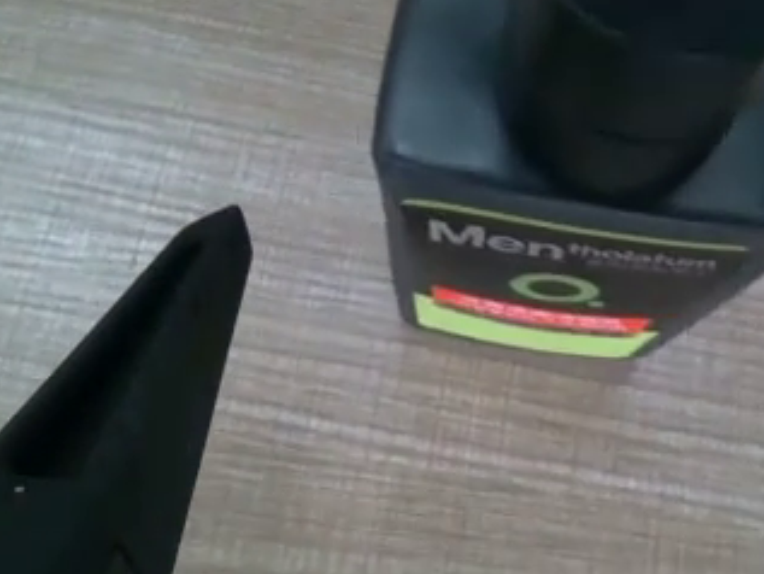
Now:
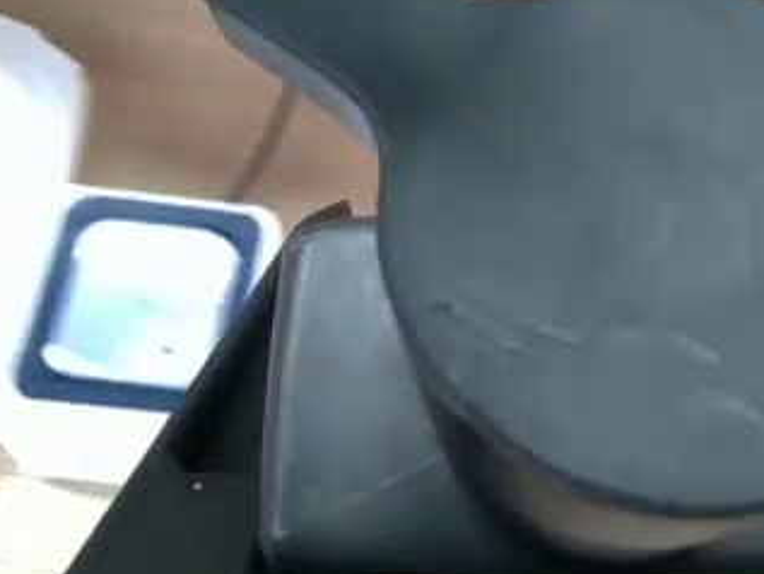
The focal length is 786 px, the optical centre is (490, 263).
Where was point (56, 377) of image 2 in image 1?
out of view
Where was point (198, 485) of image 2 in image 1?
on the gripper
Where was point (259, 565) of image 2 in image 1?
on the gripper
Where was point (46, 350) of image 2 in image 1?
out of view
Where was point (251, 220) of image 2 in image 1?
out of view
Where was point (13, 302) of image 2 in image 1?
out of view
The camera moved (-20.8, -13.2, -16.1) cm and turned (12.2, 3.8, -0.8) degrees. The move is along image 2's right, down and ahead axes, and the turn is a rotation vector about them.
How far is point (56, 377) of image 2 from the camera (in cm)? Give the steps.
Match in image 1: out of view, so can't triangulate
Depth ≈ 29.7 cm
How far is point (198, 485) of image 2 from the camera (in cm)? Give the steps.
Match in image 1: it moves with the camera, so can't triangulate
Depth ≈ 8.0 cm
